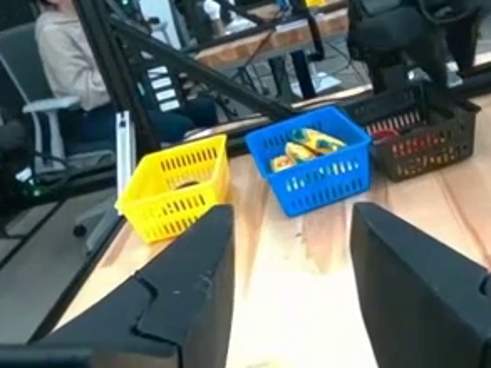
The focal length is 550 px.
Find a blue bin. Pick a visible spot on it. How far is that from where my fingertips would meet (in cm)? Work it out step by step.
Where the fingertips would meet: pixel (306, 235), depth ~ 10.9 cm
Blue bin: pixel (324, 179), depth ~ 54.0 cm
Forward = object depth - fingertip depth = 54.0 - 10.9 = 43.1 cm
Right of the fingertips ~ 6.0 cm
Down from the fingertips ~ 1.9 cm
Distance = sqrt(forward**2 + right**2 + down**2) = sqrt(43.1**2 + 6.0**2 + 1.9**2) = 43.6 cm
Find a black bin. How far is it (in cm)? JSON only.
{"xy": [413, 106], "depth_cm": 68.3}
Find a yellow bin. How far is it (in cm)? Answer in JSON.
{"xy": [163, 206], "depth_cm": 57.0}
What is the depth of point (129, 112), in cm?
76.8
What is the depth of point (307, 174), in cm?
53.5
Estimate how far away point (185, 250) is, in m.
0.083
